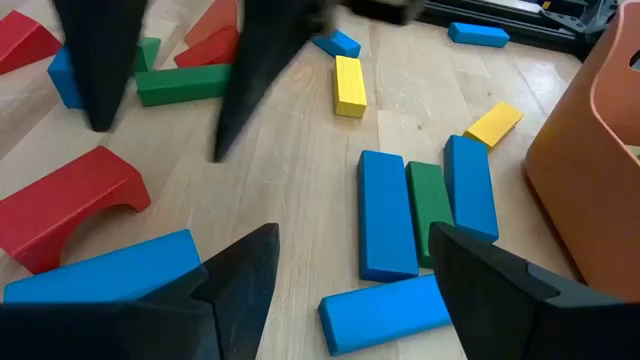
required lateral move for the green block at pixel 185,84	Left
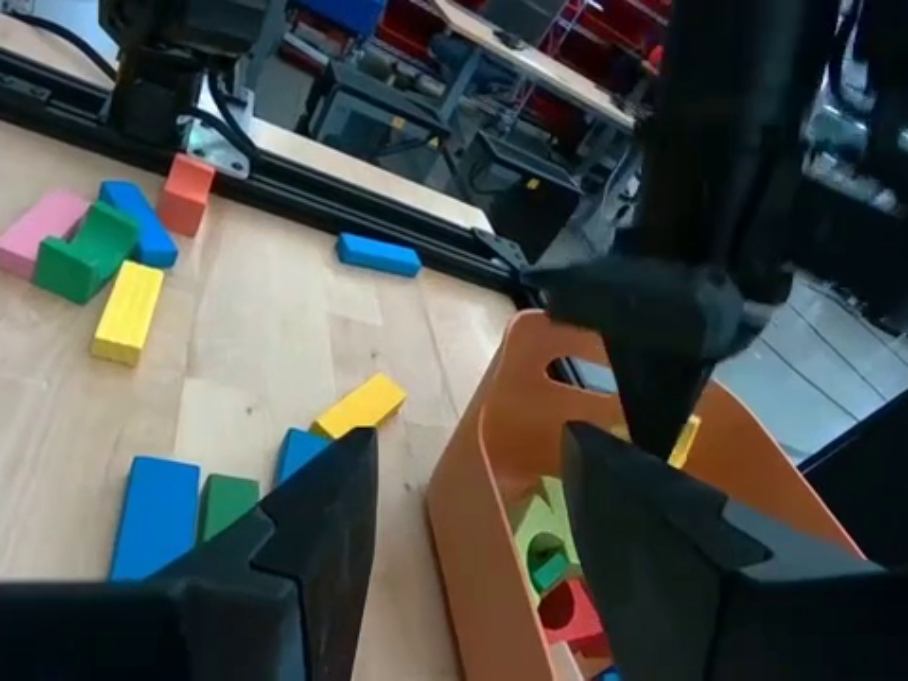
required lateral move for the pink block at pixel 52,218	Left
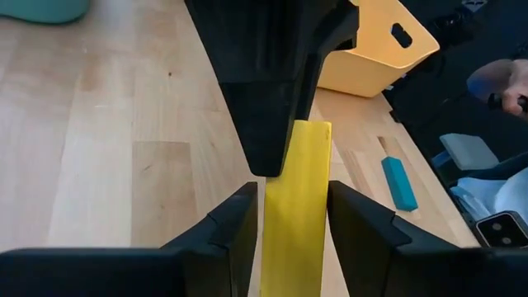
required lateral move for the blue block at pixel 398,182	Right
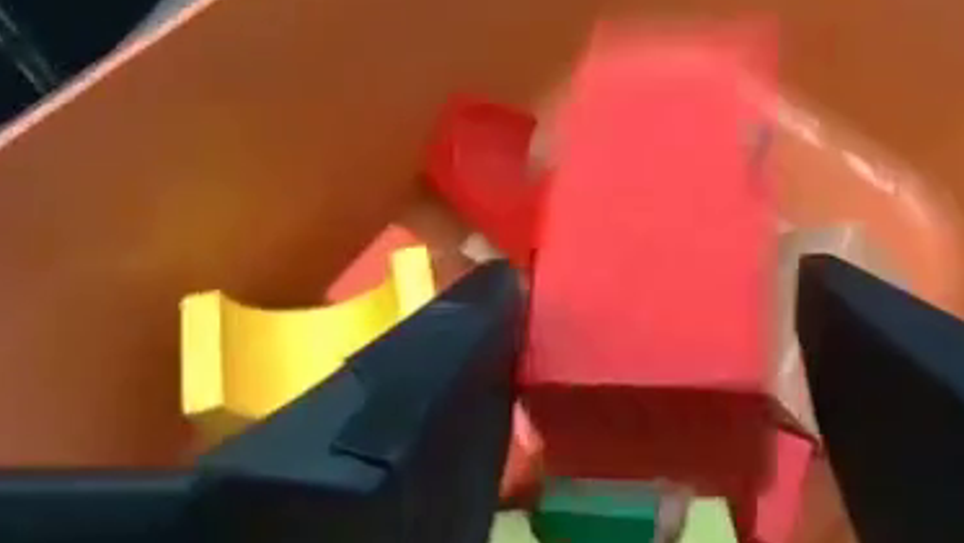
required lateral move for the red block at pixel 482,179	Left
